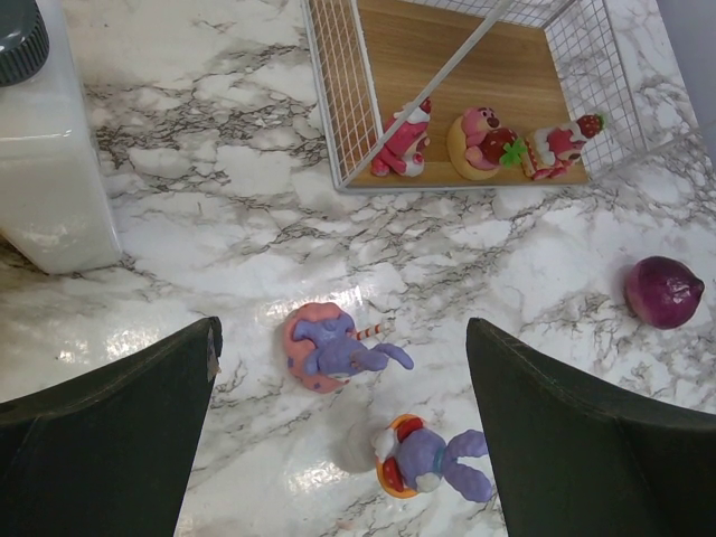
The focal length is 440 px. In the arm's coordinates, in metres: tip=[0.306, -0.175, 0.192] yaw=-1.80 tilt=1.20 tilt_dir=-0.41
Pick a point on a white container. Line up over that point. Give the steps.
White container: at (56, 217)
Going straight down, the gripper lands at: (249, 366)
Gap right in the image ≈ -0.104 m
Gap up in the image ≈ 0.054 m
Image right, in the arm's axes = (cos(yaw), sin(yaw)) = (cos(-1.80), sin(-1.80)) = (-0.227, -0.974)
Image up, in the arm's axes = (-sin(yaw), cos(yaw)) = (0.974, -0.227)
Move = gap right × image right + gap up × image up = -0.104 × (-0.227, -0.974) + 0.054 × (0.974, -0.227) = (0.076, 0.089) m
Goal = tip + move = (0.306, -0.175) + (0.076, 0.089) = (0.382, -0.086) m
Length of the move = √(0.076² + 0.089²) = 0.117 m
Lined up already (within 0.02 m)? 0.117 ≥ 0.02, so no
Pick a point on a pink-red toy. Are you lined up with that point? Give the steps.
Pink-red toy: at (401, 157)
Going straight down, the gripper lands at: (249, 366)
Gap right in the image ≈ 0.101 m
Gap up in the image ≈ 0.162 m
Image right, in the arm's axes = (cos(yaw), sin(yaw)) = (cos(-1.80), sin(-1.80)) = (-0.227, -0.974)
Image up, in the arm's axes = (-sin(yaw), cos(yaw)) = (0.974, -0.227)
Move = gap right × image right + gap up × image up = 0.101 × (-0.227, -0.974) + 0.162 × (0.974, -0.227) = (0.135, -0.135) m
Goal = tip + move = (0.306, -0.175) + (0.135, -0.135) = (0.441, -0.310) m
Length of the move = √(0.135² + (-0.135)²) = 0.191 m
Lined up (within 0.02 m)? 0.191 ≥ 0.02, so no
